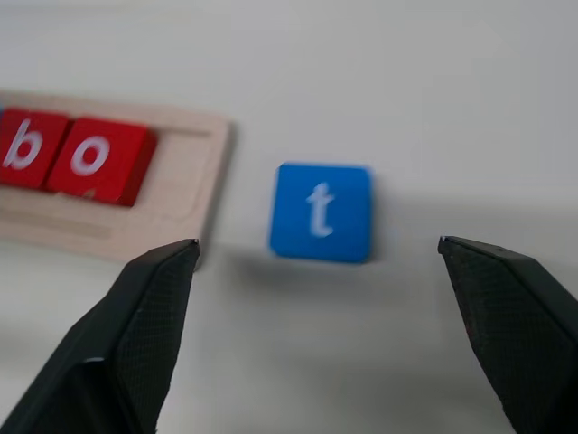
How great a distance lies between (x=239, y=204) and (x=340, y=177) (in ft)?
0.121

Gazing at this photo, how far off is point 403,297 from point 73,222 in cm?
11.5

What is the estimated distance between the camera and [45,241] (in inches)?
4.96

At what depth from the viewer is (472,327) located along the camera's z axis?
3.36 inches

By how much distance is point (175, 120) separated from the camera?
0.133 m

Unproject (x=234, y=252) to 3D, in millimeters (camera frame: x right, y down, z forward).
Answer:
(-17, 12, 122)

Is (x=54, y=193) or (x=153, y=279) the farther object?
(x=54, y=193)

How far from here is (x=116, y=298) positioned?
65 mm

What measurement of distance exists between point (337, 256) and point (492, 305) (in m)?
0.043

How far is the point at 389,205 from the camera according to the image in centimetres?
11.8

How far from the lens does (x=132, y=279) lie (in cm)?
7.0

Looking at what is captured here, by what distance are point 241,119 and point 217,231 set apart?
43 millimetres

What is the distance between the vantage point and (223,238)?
12.4 cm

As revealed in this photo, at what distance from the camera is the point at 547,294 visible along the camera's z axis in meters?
0.066

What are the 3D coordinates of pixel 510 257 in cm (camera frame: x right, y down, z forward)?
(4.9, 0.9, 7.7)

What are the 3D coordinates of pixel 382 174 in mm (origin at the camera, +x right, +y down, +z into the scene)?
(33, -14, 120)

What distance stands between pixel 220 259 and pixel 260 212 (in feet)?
0.068

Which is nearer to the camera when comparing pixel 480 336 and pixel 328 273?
pixel 480 336

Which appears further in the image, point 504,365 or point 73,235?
point 73,235

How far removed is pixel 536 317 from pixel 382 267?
0.052 m

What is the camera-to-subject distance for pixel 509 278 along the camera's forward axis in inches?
2.81
